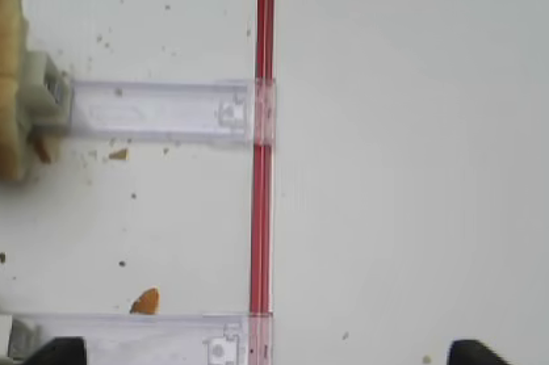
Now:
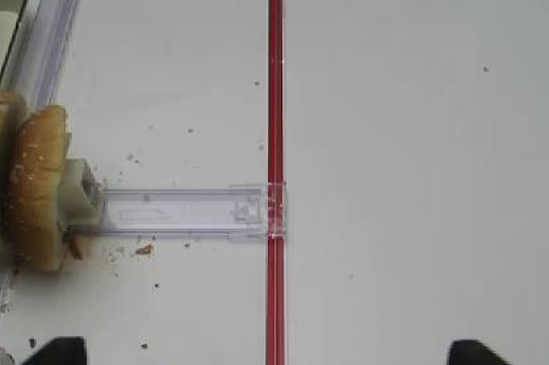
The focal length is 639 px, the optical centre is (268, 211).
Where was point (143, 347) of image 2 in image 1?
[122, 264]
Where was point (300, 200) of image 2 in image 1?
[291, 100]
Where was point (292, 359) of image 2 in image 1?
[277, 280]
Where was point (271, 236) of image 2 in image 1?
[258, 144]
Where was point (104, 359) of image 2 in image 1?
[80, 275]
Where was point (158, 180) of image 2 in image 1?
[132, 71]
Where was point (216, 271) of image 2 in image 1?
[198, 181]
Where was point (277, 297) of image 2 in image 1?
[264, 212]
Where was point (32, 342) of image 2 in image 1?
[2, 257]
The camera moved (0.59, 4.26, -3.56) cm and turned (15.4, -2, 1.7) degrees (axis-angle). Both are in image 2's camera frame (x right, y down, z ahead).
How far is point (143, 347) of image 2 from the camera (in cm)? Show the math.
In image 1: (122, 264)
Lens distortion: small
With the camera's turn undone = (122, 264) rotated by (-15.4, 2, -1.7) degrees = (141, 449)
Parallax in y = 449 - 347 = 102 px
Pixels from centre = 449 - 211 = 238 px
Depth = (focal length * move down - pixels from centre * move ahead) / parallax = (639 * 4.26 - 238 * (-3.56)) / 102 = (2722.14 - (-847.28)) / 102 = 3569.42 / 102 = 35.0 cm
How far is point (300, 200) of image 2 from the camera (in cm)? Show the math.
In image 1: (291, 100)
Lens distortion: small
With the camera's turn undone = (291, 100) rotated by (-15.4, 2, -1.7) degrees = (312, 272)
Parallax in y = 272 - 200 = 72 px
Pixels from centre = 272 - 211 = 61 px
Depth = (focal length * move down - pixels from centre * move ahead) / parallax = (639 * 4.26 - 61 * (-3.56)) / 72 = (2722.14 - (-217.16)) / 72 = 2939.3 / 72 = 40.8 cm
